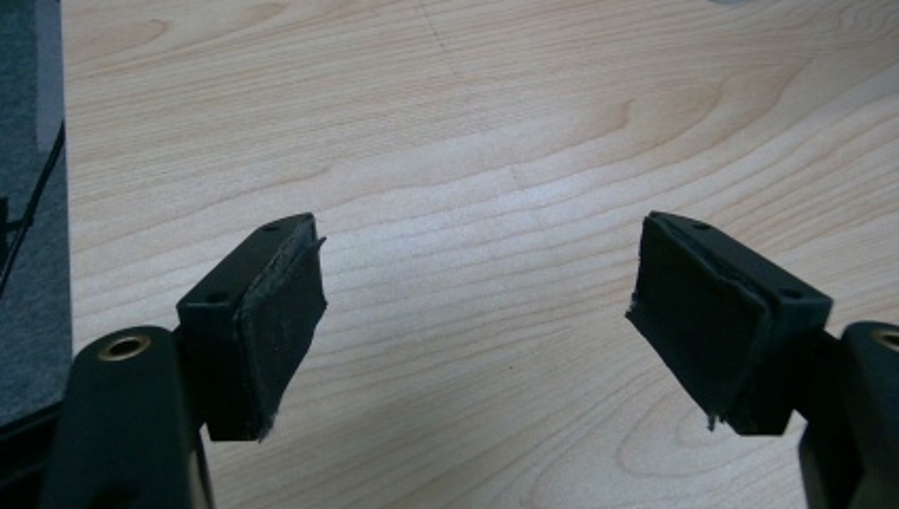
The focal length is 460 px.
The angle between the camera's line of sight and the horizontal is 64 deg.
